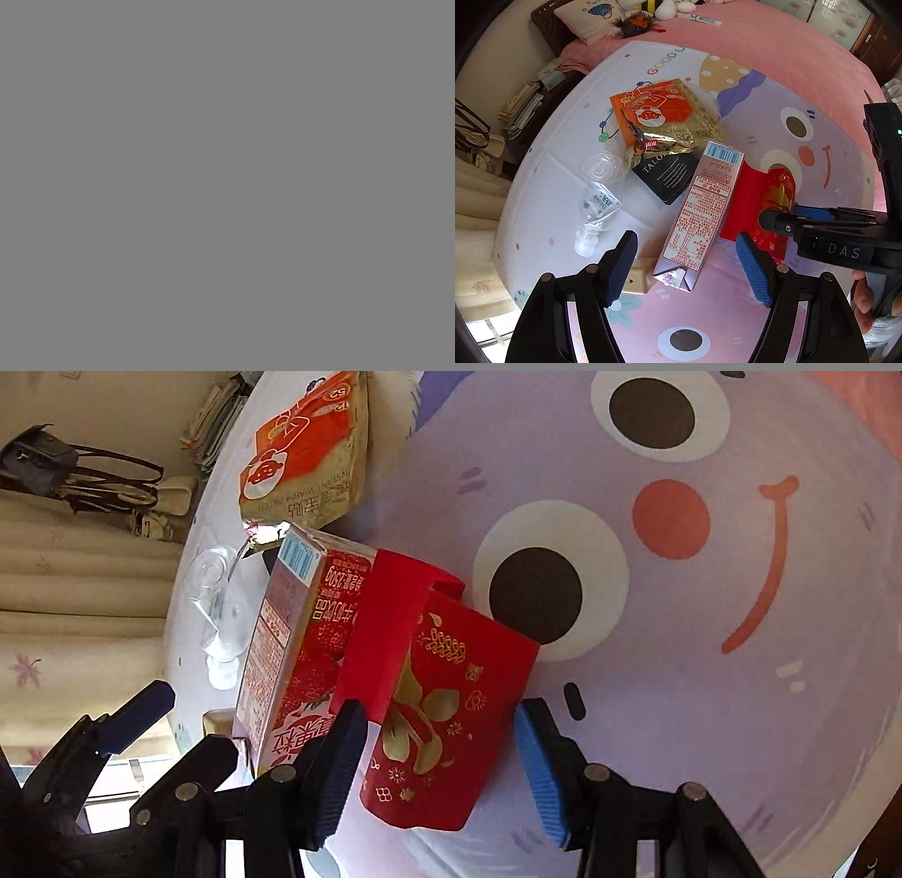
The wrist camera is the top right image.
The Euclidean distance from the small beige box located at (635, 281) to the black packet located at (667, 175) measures 117 mm.
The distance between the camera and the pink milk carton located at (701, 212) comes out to 145 mm.
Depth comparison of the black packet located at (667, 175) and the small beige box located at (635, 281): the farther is the black packet.
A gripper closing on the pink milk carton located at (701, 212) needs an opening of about 37 mm.
